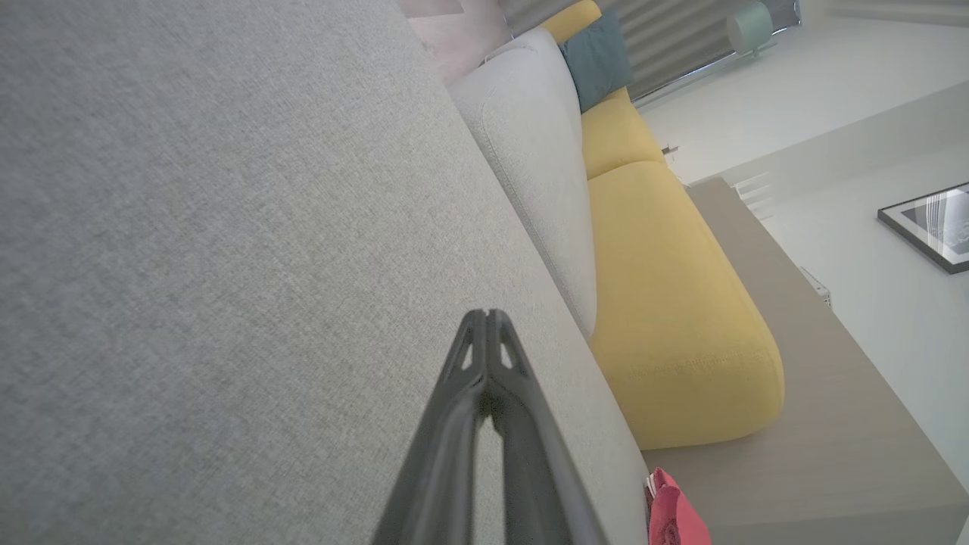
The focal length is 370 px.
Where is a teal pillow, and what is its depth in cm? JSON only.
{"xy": [593, 50], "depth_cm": 234.0}
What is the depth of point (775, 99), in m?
2.05
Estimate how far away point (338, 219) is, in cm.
18.5
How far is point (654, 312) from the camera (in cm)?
86.6
